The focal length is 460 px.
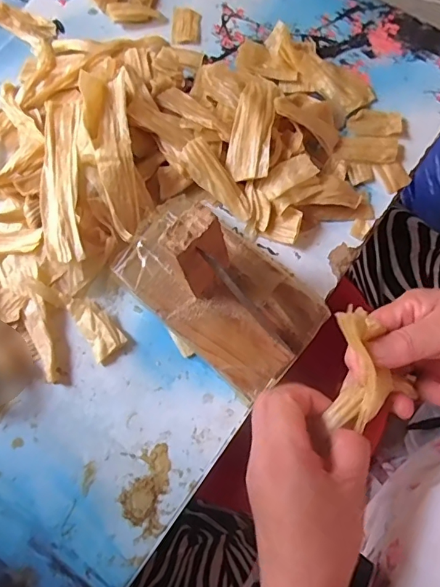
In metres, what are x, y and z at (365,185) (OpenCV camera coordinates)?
(0.122, -0.090, 0.385)

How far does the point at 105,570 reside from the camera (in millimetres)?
305

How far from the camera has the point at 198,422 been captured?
0.33 metres

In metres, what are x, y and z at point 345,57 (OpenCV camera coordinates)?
(0.116, -0.219, 0.426)

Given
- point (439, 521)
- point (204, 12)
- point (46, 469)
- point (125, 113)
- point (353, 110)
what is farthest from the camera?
point (204, 12)

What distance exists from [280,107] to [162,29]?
0.16 metres

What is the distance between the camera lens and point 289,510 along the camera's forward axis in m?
0.25

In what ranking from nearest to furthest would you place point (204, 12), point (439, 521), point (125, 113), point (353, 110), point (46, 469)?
point (439, 521), point (46, 469), point (125, 113), point (353, 110), point (204, 12)

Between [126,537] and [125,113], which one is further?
[125,113]

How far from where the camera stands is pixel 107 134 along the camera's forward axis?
359 millimetres

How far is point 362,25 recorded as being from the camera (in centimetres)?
43.5

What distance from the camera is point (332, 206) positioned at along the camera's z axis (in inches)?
14.43

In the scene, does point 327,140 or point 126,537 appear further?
point 327,140

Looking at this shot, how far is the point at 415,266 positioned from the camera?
45.5cm

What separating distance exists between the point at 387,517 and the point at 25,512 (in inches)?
10.62

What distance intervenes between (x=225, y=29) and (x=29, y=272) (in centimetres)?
29.3

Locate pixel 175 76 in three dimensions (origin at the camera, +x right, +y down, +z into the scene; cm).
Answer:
(-3.9, -18.9, 39.9)

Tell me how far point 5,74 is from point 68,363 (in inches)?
11.16

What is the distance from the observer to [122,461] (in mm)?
326

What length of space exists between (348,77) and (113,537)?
41.9 cm

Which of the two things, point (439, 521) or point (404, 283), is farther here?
point (404, 283)

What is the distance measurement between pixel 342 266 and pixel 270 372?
108 millimetres

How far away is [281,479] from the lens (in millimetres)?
255
